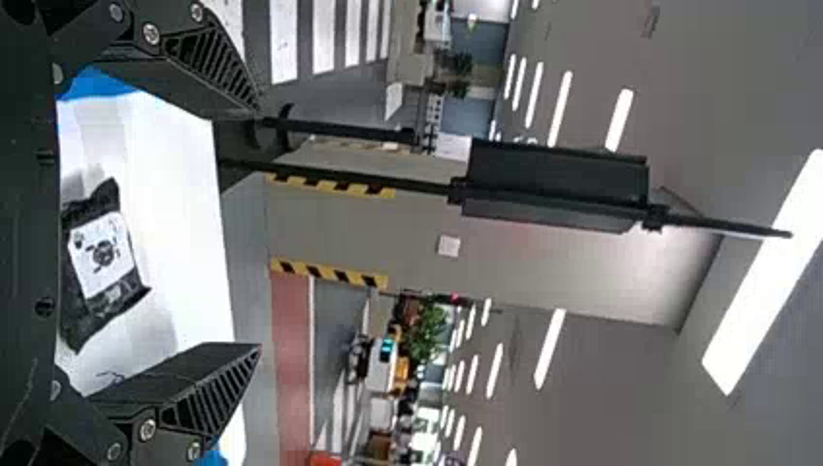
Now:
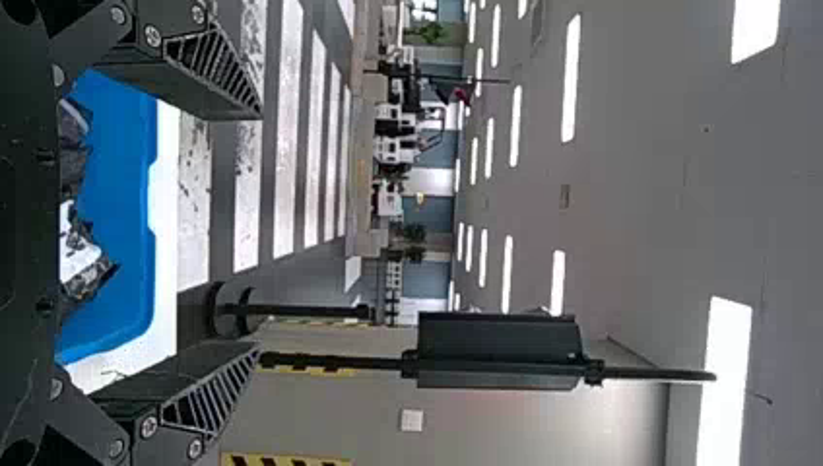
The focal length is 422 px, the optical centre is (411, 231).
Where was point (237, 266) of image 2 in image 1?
[276, 78]
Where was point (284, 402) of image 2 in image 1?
[326, 220]
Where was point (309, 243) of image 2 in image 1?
[350, 62]
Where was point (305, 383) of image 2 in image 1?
[346, 202]
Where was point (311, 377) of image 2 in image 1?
[352, 198]
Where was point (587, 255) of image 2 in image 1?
[657, 97]
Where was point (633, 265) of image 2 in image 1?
[718, 109]
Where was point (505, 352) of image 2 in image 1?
[561, 188]
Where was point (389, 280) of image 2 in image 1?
[429, 114]
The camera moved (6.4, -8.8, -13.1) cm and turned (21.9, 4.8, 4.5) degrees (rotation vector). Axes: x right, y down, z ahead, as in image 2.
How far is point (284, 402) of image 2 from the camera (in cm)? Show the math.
Match in image 1: (326, 220)
Lens distortion: small
Corrected for the turn = (326, 220) rotated by (-21.9, -4.8, -4.5) degrees = (287, 399)
Parallax in x = 287 − 284 = 3 px, too small to triangulate
Depth by eye ≈ 251.3 cm
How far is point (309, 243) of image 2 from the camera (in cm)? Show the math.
Match in image 1: (350, 62)
Lens distortion: small
Corrected for the turn = (350, 62) rotated by (-21.9, -4.8, -4.5) degrees = (312, 236)
Parallax in y = 236 − 243 = -7 px, too small to triangulate
Depth by eye ≈ 449.2 cm
